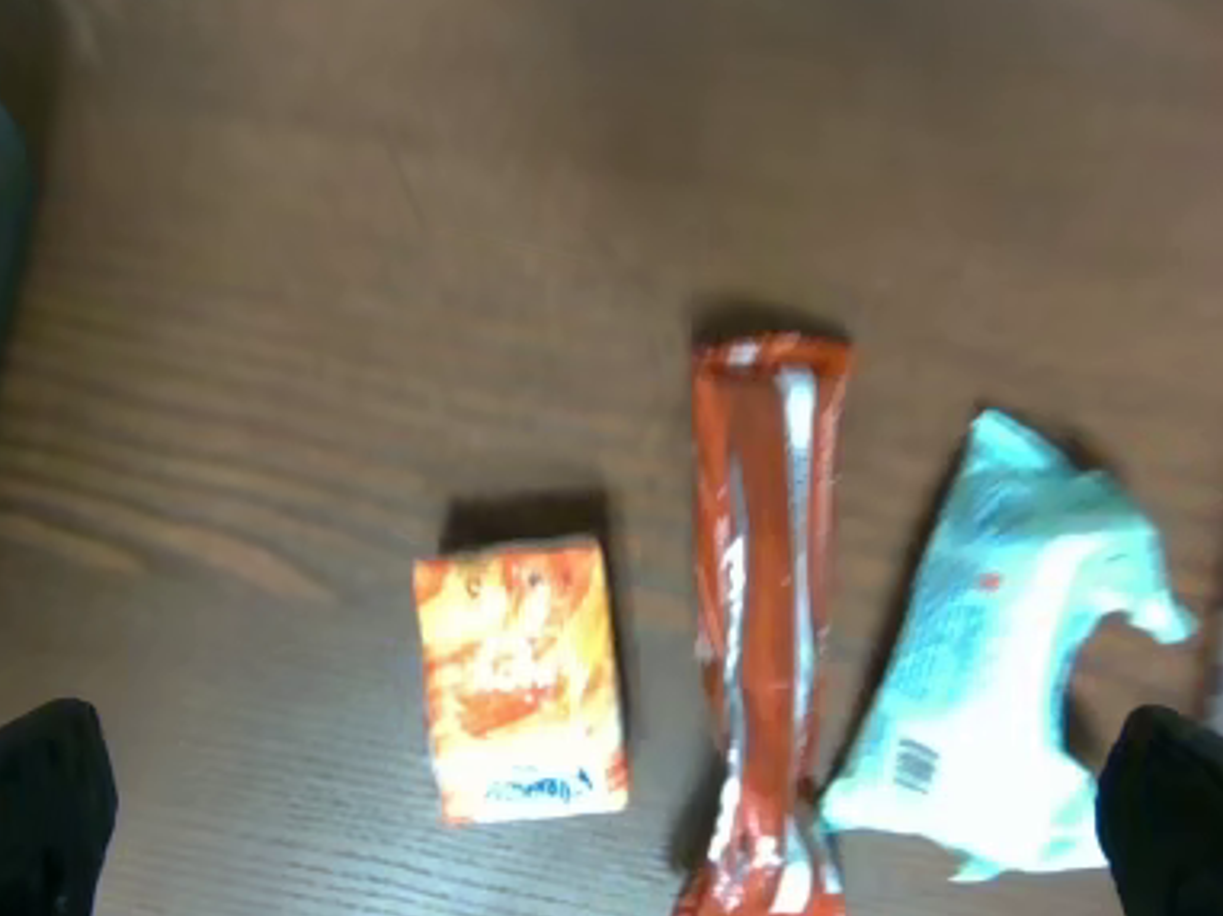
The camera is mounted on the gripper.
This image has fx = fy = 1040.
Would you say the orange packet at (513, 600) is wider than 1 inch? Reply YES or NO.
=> YES.
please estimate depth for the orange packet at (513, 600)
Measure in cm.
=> 28.4 centimeters.
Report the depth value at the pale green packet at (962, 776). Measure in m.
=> 0.272 meters.
